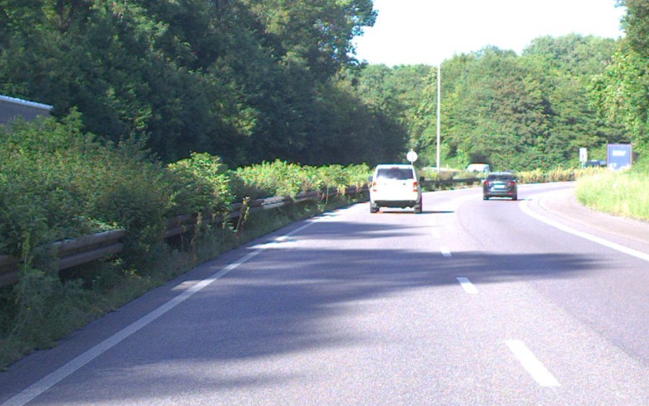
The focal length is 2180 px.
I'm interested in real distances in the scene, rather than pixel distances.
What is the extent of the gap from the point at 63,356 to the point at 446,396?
14.1 feet

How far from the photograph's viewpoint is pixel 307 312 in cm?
2358

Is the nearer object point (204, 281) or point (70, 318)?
point (70, 318)

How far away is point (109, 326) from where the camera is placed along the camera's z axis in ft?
70.1

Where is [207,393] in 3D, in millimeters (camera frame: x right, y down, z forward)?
(-799, 1294, 14919)

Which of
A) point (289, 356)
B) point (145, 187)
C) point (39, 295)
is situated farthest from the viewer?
point (145, 187)

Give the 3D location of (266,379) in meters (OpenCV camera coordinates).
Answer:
(-0.43, 1.29, 16.04)

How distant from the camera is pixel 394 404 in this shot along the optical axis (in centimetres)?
1437

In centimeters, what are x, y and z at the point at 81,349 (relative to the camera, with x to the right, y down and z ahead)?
(-207, 124, 1870)

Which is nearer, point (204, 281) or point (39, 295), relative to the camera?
point (39, 295)

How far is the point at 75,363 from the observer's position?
1719 cm

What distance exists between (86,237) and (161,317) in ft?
5.17

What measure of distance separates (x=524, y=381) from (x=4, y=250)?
512 centimetres

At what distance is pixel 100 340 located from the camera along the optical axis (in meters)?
19.4

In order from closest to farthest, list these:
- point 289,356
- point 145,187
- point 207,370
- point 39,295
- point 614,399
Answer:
point 614,399 < point 207,370 < point 289,356 < point 39,295 < point 145,187

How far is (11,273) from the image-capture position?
1951 centimetres

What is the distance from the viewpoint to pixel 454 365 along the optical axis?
17.2 meters

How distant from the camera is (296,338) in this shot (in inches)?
777

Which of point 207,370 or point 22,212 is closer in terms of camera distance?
point 207,370

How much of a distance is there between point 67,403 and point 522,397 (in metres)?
3.05

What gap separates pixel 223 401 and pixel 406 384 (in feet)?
5.68

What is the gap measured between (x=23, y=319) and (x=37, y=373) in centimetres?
261

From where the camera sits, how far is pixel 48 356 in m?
18.0
